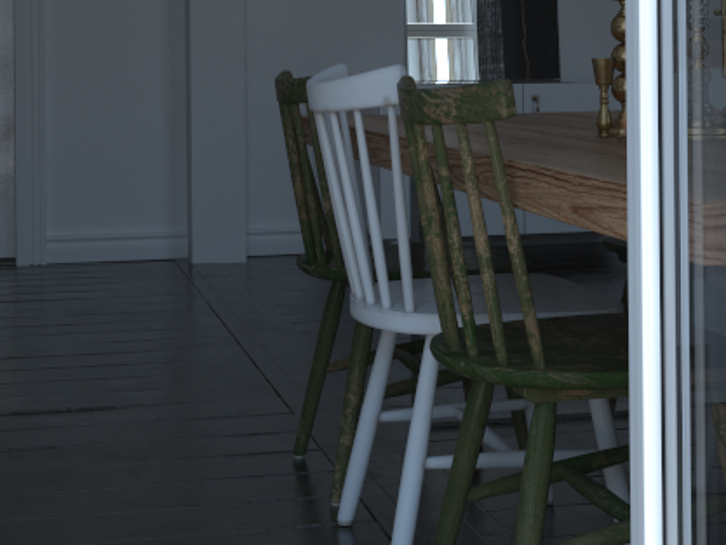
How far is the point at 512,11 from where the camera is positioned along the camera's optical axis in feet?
22.0

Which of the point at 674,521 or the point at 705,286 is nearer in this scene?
the point at 674,521

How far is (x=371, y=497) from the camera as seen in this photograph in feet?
10.0

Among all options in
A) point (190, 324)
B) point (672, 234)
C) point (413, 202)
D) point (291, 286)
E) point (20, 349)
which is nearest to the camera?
point (413, 202)

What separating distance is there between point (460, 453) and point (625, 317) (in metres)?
0.34

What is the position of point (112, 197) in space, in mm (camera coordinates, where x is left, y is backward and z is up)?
(1051, -6450, 315)

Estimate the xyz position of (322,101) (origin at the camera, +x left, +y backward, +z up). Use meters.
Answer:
(0.07, -2.53, 0.28)

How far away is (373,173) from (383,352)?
136 inches

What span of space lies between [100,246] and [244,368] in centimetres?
232

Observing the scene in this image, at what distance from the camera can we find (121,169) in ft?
21.1

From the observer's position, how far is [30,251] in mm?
6384

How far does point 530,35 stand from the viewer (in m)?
6.72

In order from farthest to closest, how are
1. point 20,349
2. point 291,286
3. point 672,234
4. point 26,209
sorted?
point 672,234, point 26,209, point 291,286, point 20,349

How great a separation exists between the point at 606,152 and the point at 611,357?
30cm

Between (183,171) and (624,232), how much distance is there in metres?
4.96

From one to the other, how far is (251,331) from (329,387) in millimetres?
841

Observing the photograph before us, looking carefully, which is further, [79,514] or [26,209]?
[26,209]

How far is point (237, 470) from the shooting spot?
10.7ft

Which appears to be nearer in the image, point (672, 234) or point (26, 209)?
point (26, 209)

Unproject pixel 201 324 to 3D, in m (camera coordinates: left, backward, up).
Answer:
(0.52, -4.97, -0.16)

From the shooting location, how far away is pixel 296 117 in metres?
3.00

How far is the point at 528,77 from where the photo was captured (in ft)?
22.1

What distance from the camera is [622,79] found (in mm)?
2664
